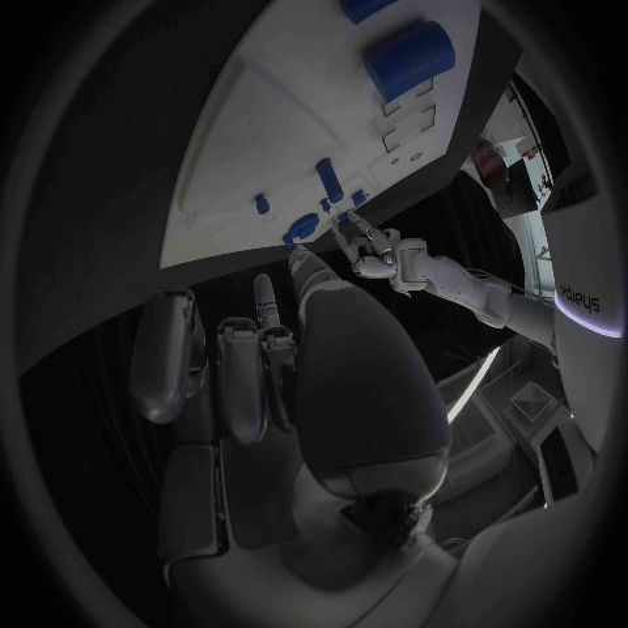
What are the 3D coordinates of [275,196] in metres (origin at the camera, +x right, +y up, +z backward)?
(-0.039, 0.106, -0.181)

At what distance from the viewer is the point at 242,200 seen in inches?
6.10

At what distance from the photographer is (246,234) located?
255 millimetres

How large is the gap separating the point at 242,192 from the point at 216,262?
17.6cm

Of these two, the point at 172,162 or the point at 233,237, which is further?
the point at 233,237

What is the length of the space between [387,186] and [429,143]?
0.142 meters

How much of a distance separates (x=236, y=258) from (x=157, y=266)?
0.159 m

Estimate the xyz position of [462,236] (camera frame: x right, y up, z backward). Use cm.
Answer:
(110.4, 44.4, -93.5)

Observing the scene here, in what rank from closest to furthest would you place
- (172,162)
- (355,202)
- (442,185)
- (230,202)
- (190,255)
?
(172,162), (230,202), (190,255), (355,202), (442,185)

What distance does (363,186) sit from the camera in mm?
275

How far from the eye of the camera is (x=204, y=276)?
30.9cm

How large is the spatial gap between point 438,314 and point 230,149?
1.336 m

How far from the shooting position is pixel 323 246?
63.6cm

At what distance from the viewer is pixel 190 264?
23.6cm

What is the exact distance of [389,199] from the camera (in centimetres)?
43.8

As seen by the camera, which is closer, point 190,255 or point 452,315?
point 190,255

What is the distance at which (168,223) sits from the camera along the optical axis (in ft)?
0.437
